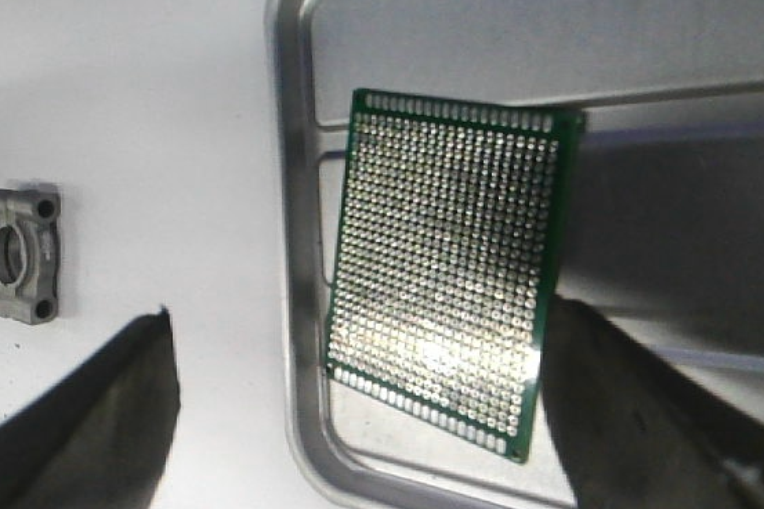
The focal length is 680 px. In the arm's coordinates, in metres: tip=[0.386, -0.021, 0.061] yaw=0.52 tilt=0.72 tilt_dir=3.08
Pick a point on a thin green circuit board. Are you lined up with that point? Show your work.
Thin green circuit board: at (452, 209)
Going straight down, the gripper lands at: (499, 308)
Offset right in the picture ≈ -0.011 m
Offset up in the picture ≈ 0.023 m
Picture right, in the arm's axes = (cos(yaw), sin(yaw)) = (cos(0.52), sin(0.52)) = (0.868, 0.497)
Picture up, in the arm's axes = (-sin(yaw), cos(yaw)) = (-0.497, 0.868)
Move = offset right × picture right + offset up × picture up = -0.011 × (0.868, 0.497) + 0.023 × (-0.497, 0.868) = (-0.021, 0.014) m
New position = tip + move = (0.386, -0.021) + (-0.021, 0.014) = (0.365, -0.007) m
Distance to move = √((-0.021)² + 0.014²) = 0.025 m
Lined up (within 0.02 m)? 0.025 ≥ 0.02, so no
